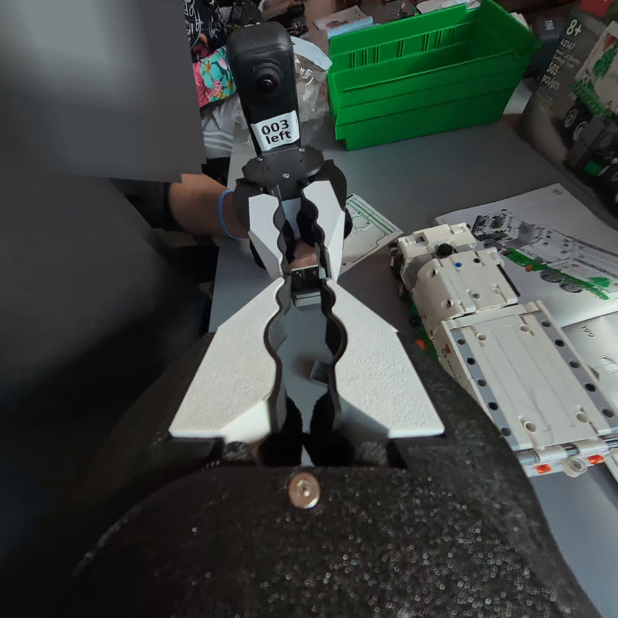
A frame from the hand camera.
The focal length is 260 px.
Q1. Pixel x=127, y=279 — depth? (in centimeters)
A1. It's about 25.1 centimeters away.

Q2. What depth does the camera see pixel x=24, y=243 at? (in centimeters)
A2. Maybe 18.2 centimeters.

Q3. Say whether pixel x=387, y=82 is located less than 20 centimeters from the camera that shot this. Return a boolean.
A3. false

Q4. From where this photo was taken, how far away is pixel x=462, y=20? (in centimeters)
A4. Looks like 48.1 centimeters.

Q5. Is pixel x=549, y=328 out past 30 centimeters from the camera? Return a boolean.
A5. false

